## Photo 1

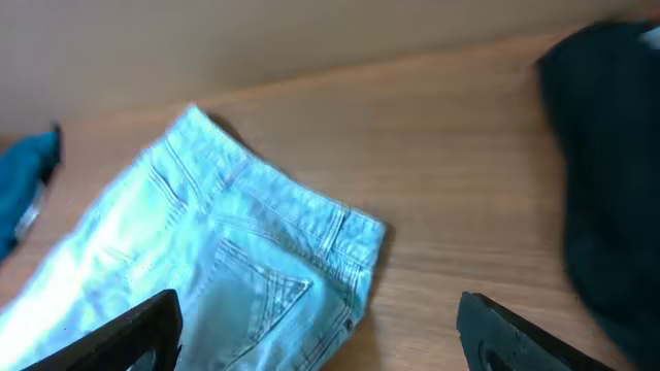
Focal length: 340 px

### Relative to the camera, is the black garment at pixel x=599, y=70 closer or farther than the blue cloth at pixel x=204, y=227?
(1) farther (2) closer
(2)

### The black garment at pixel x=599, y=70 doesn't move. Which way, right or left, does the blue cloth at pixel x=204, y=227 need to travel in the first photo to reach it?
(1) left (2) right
(2)

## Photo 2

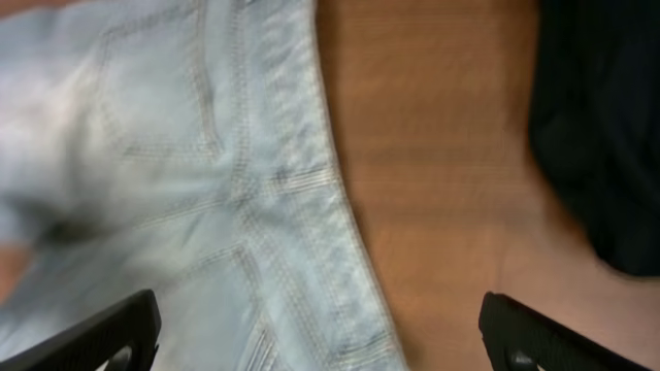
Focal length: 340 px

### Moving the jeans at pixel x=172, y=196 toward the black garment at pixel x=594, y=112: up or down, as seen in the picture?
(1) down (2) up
(2)

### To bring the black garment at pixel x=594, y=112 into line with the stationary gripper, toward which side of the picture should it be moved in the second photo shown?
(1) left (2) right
(1)

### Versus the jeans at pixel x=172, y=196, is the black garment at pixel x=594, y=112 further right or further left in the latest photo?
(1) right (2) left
(1)

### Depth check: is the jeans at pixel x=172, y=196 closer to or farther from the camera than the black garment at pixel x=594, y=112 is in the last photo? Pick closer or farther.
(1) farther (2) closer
(1)

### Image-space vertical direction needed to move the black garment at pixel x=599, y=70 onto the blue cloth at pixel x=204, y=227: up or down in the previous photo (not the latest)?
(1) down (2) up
(1)

